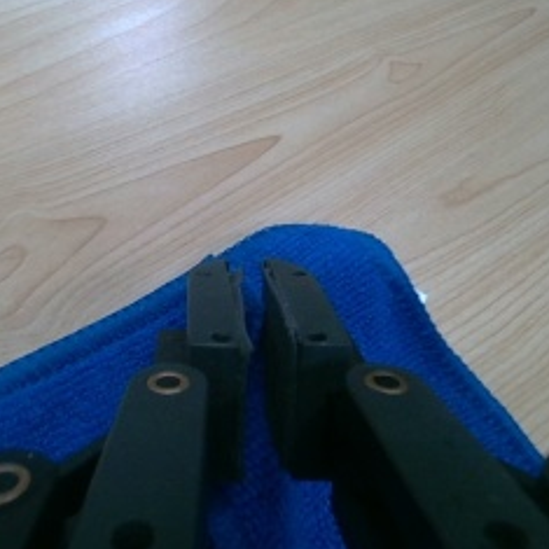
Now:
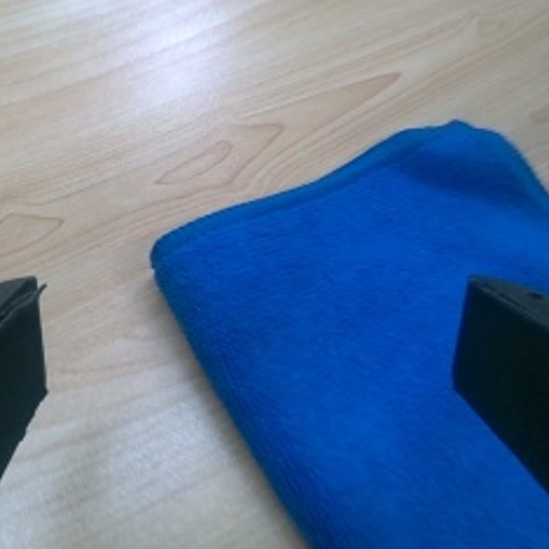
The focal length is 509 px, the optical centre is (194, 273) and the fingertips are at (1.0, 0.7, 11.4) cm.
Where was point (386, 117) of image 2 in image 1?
[252, 203]
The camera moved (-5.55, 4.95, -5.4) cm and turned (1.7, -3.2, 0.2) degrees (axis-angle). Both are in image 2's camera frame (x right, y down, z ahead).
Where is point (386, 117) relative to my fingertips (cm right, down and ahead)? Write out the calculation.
Match in image 1: (252, 203)
Lens distortion: small
Without the rotation = (252, 203) rotated by (-1.7, 3.2, -0.2) degrees = (281, 218)
Disparity in x = 281 - 386 = -105 px
Pixels from centre = 281 - 194 = 87 px
Depth = (focal length * move right - pixels from centre * move ahead) / disparity = (509 * (-5.55) - 87 * (-5.4)) / (-105) = (-2824.95 - (-469.8)) / (-105) = -2355.15 / (-105) = 22.4 cm
Right of the camera = (x - centre x) * depth / focal length = (386 - 194) * 22.4 / 509 = 8.4 cm
Down from the camera = (y - centre y) * depth / focal length = (117 - 273) * 22.4 / 509 = -6.9 cm
Offset = (right, down, depth) - fingertips = (8.4, -6.9, 22.4) - (1.0, 0.7, 11.4) = (7.4, -7.6, 11.0) cm
Would closing now pinch that exact spot? no
